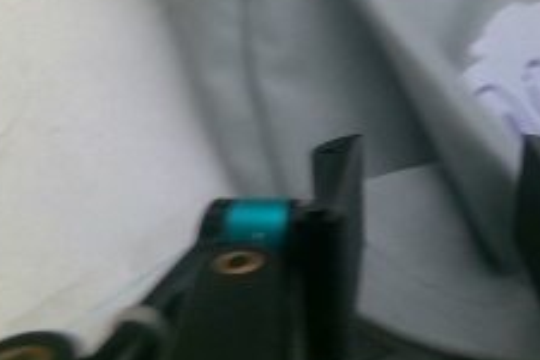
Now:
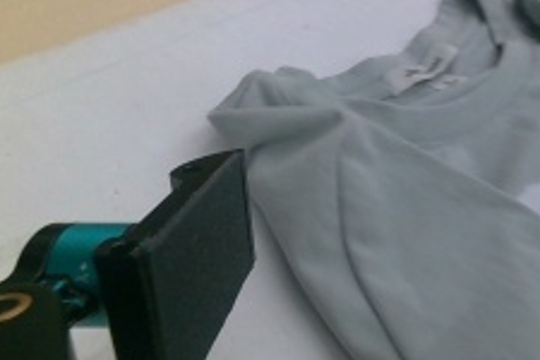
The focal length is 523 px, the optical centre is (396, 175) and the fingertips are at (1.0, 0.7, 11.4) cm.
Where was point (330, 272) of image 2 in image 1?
[224, 75]
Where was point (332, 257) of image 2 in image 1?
[230, 57]
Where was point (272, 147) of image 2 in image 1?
out of view
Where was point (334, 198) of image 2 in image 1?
out of view
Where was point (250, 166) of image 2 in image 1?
out of view
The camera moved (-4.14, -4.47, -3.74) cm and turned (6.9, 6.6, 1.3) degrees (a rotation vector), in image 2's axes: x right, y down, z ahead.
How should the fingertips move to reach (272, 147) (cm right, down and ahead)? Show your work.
Same point in image 1: out of view, so can't triangulate
Estimated depth ~ 21.3 cm
Right of the camera = (x - centre x) * depth / focal length = (272 - 396) * 21.3 / 523 = -5.1 cm
Down from the camera = (y - centre y) * depth / focal length = (147 - 175) * 21.3 / 523 = -1.1 cm
From the fingertips = (right, down, depth) - fingertips = (-5.1, -1.1, 21.3) - (1.0, 0.7, 11.4) = (-6.1, -1.8, 9.9) cm
Between the fingers? no
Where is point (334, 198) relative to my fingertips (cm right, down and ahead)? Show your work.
Same point in image 1: out of view, so can't triangulate
Estimated depth ~ 20.1 cm
Right of the camera = (x - centre x) * depth / focal length = (334 - 396) * 20.1 / 523 = -2.4 cm
Down from the camera = (y - centre y) * depth / focal length = (198 - 175) * 20.1 / 523 = 0.9 cm
From the fingertips = (right, down, depth) - fingertips = (-2.4, 0.9, 20.1) - (1.0, 0.7, 11.4) = (-3.4, 0.2, 8.7) cm
Between the fingers? no
